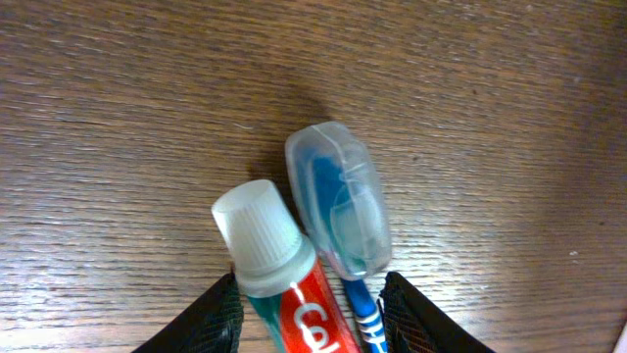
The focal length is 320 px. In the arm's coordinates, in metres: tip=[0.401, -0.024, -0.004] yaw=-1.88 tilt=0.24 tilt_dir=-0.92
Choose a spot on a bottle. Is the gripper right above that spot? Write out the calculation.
Bottle: at (279, 273)
Where the gripper would land: (311, 289)
Gap right in the image ≈ -0.010 m
Gap up in the image ≈ 0.012 m
Image right, in the arm's axes = (cos(yaw), sin(yaw)) = (cos(-1.88), sin(-1.88)) = (-0.304, -0.953)
Image up, in the arm's axes = (-sin(yaw), cos(yaw)) = (0.953, -0.304)
Move = gap right × image right + gap up × image up = -0.010 × (-0.304, -0.953) + 0.012 × (0.953, -0.304) = (0.014, 0.006) m
New position = tip + move = (0.401, -0.024) + (0.014, 0.006) = (0.415, -0.018) m
Length of the move = √(0.014² + 0.006²) = 0.015 m
Lined up (within 0.02 m)? 0.015 < 0.02, so yes
